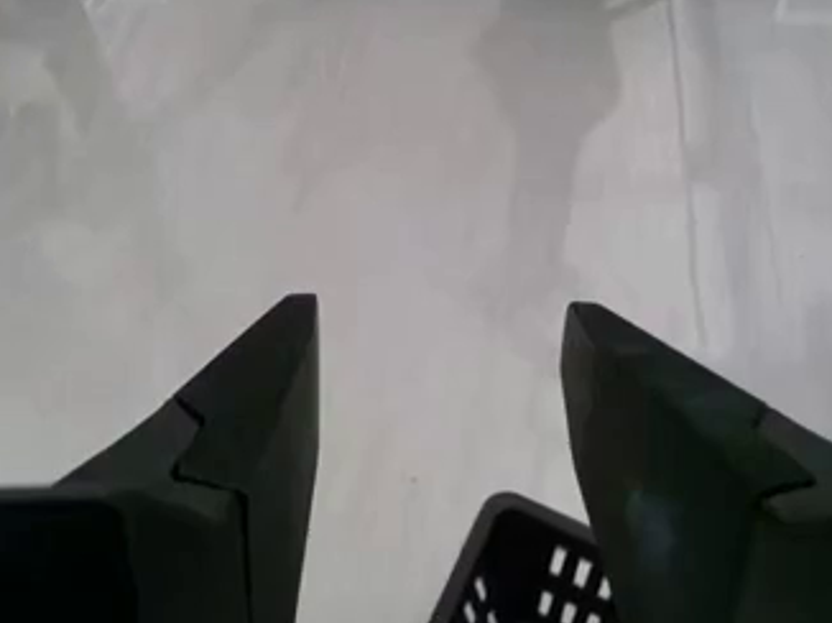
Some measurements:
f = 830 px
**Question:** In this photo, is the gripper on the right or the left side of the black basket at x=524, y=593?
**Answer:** left

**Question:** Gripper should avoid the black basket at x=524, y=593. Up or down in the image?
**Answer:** up

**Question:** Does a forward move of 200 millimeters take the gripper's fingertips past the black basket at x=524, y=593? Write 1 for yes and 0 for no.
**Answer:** 1

